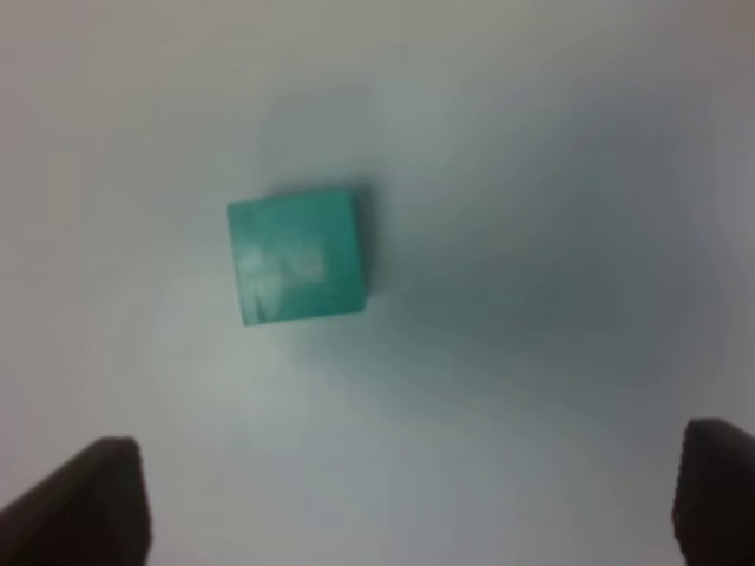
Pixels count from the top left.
how much left or right till im lined up with the teal block
In meters, please. Use signs: + is right.
-0.029
Along the direction of approach, how far does the teal block lie ahead of the tips? In meters, please.
0.115
